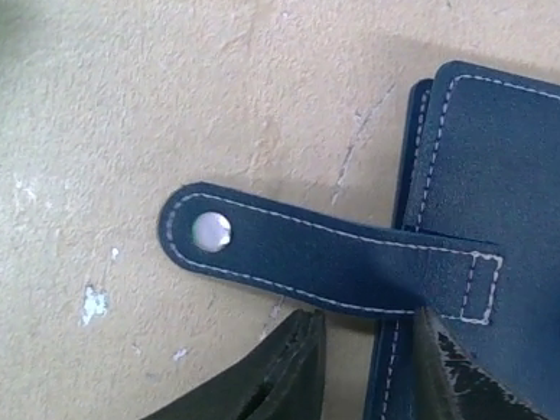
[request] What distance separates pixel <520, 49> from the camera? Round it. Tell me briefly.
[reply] About 17 cm from the camera.
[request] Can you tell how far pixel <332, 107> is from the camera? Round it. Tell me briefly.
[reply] Maybe 16 cm.
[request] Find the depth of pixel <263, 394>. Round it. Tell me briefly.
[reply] Looks like 9 cm.
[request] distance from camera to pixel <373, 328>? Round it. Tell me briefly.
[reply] 16 cm or so.
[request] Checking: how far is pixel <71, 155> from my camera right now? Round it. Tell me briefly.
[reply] Around 15 cm.
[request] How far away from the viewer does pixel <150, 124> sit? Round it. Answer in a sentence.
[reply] It's roughly 16 cm from the lens.
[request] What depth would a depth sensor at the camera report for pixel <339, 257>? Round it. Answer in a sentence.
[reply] I'd estimate 15 cm.
